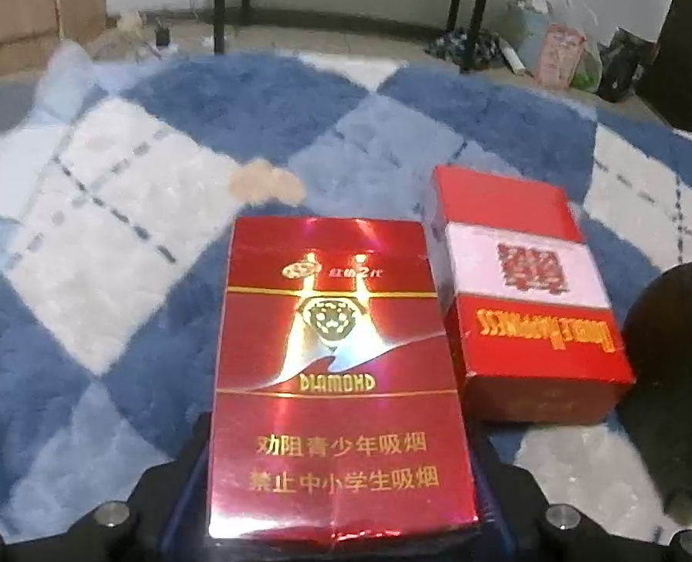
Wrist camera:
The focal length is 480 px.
the depth at the fluffy blue-and-white checked rug at <155, 228> (cm)?
17.0cm
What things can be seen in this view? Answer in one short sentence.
Two red packs lie on a fluffy blue-and-white diamond-patterned fabric, with black gripper parts at the bottom, a dark rounded object on the right, and bags and clutter in the background.
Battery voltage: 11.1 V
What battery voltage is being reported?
11.1 V
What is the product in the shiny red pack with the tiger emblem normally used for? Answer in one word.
Smoking
I'm trying to tell which is farther from the camera, the matte red-and-white carton at <526, 298> or the spot at <203, 182>.
the spot at <203, 182>
What is the direct line distance between the fluffy blue-and-white checked rug at <155, 228> and the spot at <622, 92> (cm)?
217.0cm
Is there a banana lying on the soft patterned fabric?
No, there isn't.
In this image, is the spot at <160, 56> over 50cm away from the camera?
yes
